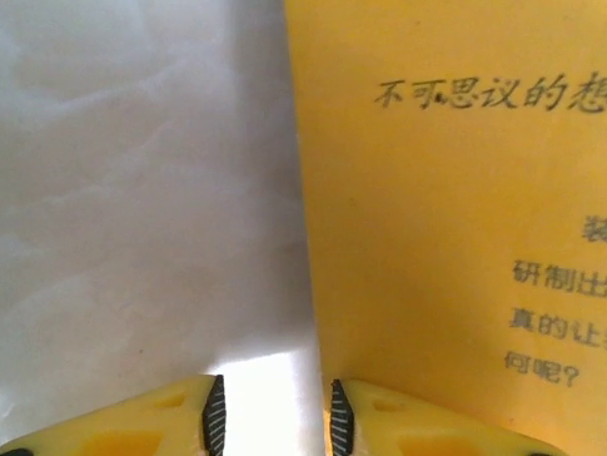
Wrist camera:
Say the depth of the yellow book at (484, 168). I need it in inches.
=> 2.7 inches.
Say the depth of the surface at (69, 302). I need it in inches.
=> 3.2 inches.
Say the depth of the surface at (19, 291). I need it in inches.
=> 3.1 inches.
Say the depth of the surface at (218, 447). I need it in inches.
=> 3.6 inches.
